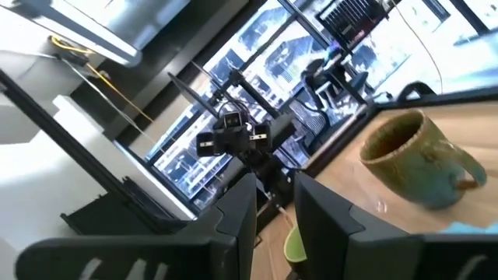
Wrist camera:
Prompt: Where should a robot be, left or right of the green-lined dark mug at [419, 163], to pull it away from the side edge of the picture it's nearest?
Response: left

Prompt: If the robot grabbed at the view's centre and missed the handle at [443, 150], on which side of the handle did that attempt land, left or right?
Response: left

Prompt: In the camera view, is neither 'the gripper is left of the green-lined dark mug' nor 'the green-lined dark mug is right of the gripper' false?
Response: yes

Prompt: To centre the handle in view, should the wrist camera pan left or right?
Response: right

